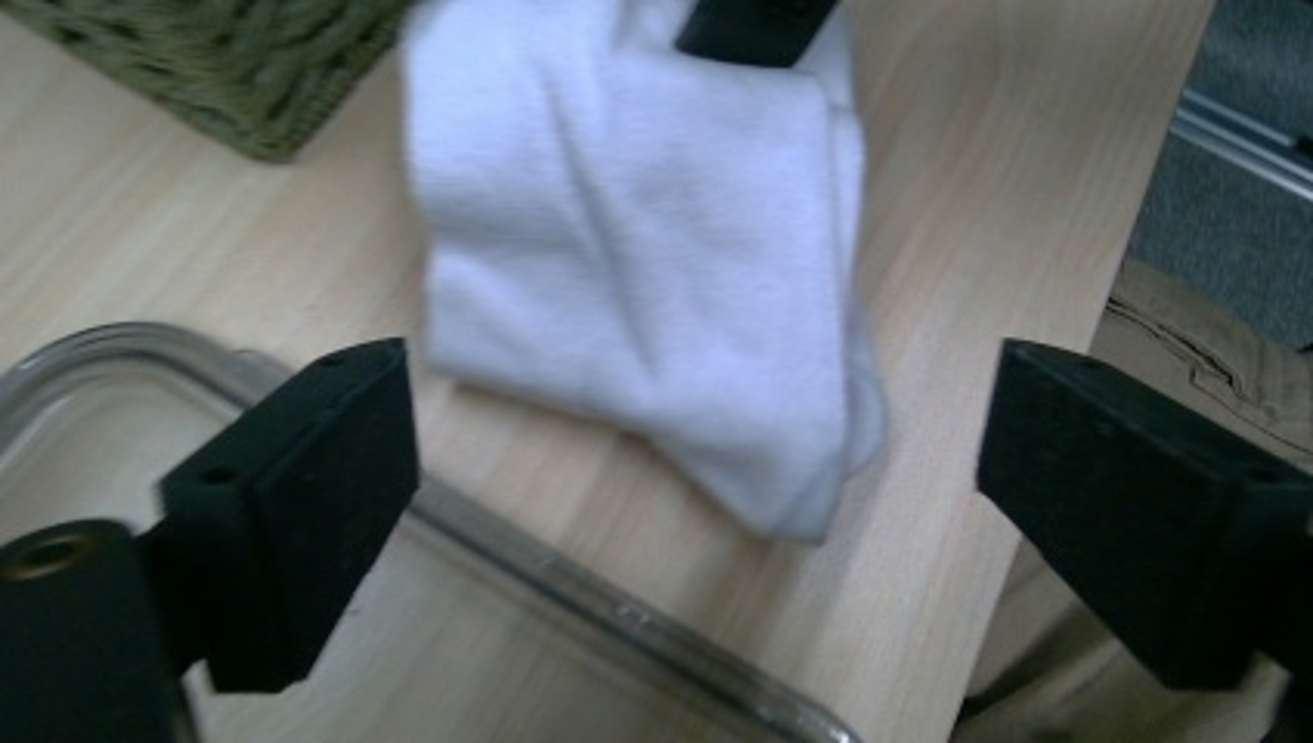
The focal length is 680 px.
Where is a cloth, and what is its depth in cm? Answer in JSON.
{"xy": [636, 174], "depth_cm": 12.2}
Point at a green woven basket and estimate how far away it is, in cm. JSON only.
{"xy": [249, 66], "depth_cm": 13.8}
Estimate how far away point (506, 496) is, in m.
0.143
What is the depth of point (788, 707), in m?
0.130
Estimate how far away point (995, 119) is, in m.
0.182
